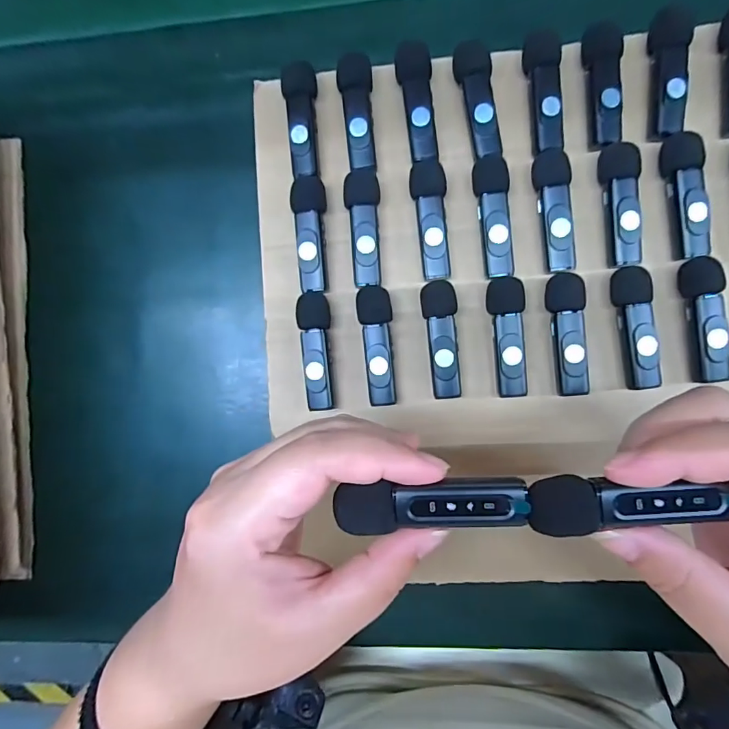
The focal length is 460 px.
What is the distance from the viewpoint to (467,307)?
261 millimetres

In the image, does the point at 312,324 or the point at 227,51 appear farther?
the point at 227,51

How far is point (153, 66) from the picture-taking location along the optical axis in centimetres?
30.5

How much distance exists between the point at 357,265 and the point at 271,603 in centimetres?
17.3

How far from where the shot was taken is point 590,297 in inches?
10.07

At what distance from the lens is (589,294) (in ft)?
0.841

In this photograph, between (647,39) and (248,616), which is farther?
(647,39)

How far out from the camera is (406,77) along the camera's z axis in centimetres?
25.6

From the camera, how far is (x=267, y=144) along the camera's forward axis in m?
0.276

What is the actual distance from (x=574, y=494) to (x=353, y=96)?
0.758ft

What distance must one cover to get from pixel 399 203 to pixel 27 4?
1.411 meters

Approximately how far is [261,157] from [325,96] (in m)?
0.051

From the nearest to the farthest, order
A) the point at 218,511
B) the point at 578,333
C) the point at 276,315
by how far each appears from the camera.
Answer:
the point at 218,511
the point at 578,333
the point at 276,315

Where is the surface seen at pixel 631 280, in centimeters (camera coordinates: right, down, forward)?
(14.1, -4.4, 24.4)

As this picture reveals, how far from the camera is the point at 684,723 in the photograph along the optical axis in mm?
210

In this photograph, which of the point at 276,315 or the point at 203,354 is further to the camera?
the point at 203,354

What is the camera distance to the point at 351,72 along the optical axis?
256 mm

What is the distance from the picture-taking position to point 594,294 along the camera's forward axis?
255mm

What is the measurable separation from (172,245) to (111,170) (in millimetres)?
60

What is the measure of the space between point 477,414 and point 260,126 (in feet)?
0.689

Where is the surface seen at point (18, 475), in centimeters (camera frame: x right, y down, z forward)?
(-22.7, 7.3, 30.4)

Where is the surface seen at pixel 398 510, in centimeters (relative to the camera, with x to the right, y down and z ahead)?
(1.1, 4.9, 15.5)

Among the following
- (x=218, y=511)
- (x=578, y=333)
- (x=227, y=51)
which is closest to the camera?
(x=218, y=511)
